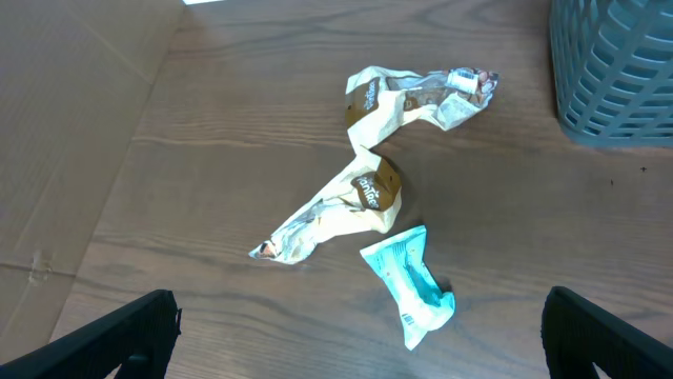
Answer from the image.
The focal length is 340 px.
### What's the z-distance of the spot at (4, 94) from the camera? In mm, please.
468 millimetres.

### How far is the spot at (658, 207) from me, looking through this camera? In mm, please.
Its depth is about 383 millimetres.

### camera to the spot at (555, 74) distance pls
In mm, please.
About 437 millimetres from the camera.

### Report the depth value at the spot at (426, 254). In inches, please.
Depth: 17.0 inches.

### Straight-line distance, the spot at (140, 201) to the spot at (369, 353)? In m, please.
Approximately 0.455 metres.

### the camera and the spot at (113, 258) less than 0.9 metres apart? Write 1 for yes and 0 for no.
1

